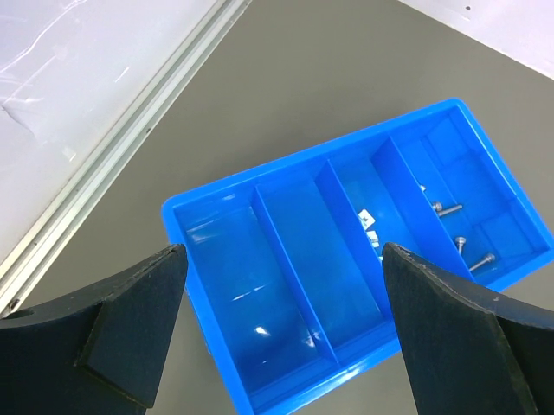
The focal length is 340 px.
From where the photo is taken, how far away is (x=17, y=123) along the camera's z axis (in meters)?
0.320

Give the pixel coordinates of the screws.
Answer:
[458, 239]

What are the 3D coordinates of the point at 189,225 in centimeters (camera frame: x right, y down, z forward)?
(-9.7, 1.8, 35.4)

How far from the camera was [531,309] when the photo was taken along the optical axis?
7.7 centimetres

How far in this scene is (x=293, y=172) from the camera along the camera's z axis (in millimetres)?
348

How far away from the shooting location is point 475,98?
0.498 metres

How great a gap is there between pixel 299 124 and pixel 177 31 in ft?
0.749

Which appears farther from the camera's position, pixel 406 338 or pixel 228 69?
pixel 228 69

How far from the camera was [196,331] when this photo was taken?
34.2 centimetres

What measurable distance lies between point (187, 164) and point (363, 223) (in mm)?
219

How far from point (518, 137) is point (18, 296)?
2.165ft

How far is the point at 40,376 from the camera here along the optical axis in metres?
0.062

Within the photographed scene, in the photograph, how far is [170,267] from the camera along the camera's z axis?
5.07 inches

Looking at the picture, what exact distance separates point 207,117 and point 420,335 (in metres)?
0.378

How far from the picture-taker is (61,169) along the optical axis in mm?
403

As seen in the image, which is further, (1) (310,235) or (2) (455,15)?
(2) (455,15)

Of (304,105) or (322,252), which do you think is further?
(304,105)

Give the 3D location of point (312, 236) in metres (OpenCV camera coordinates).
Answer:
(0.036, 0.032, 0.388)
